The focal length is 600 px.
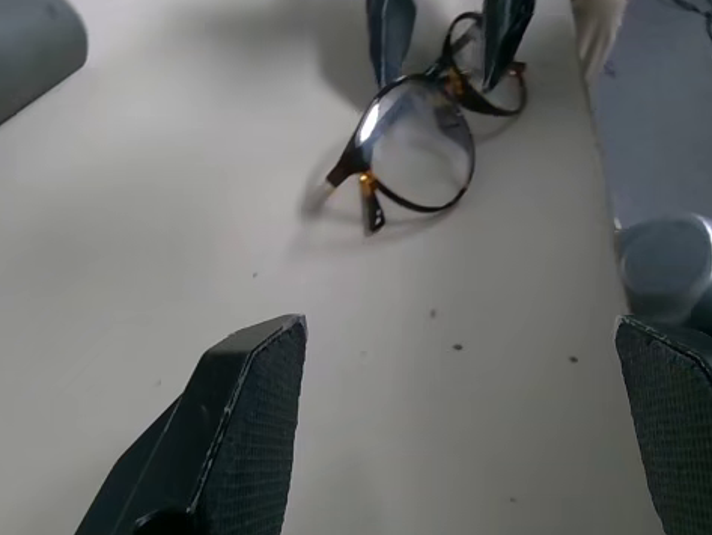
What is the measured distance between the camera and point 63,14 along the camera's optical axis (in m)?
0.236

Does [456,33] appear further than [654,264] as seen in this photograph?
No

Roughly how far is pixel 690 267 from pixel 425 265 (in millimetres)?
256

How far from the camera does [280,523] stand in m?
0.083

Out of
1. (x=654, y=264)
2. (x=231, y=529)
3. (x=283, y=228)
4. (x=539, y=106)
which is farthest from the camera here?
(x=654, y=264)

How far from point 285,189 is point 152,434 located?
15.0cm

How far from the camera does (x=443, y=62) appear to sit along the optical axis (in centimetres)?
24.0

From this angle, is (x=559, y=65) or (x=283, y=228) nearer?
(x=283, y=228)

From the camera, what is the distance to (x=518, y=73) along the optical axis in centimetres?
26.1

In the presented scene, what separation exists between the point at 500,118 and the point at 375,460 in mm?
153

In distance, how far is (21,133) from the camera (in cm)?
22.1

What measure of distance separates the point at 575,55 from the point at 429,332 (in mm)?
175

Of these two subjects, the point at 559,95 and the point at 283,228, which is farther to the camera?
the point at 559,95

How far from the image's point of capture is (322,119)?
0.233 meters

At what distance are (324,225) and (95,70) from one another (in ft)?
0.399

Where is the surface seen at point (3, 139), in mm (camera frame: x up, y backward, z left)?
(45, -219, 124)

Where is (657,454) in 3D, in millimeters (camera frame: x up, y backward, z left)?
(-28, -83, -44)

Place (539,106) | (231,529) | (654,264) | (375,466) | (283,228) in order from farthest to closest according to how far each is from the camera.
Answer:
1. (654,264)
2. (539,106)
3. (283,228)
4. (375,466)
5. (231,529)

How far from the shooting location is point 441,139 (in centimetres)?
23.0

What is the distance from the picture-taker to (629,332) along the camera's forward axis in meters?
0.095

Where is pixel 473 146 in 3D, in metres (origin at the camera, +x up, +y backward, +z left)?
(0.047, -0.230, -0.046)

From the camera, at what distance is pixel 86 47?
0.812 ft
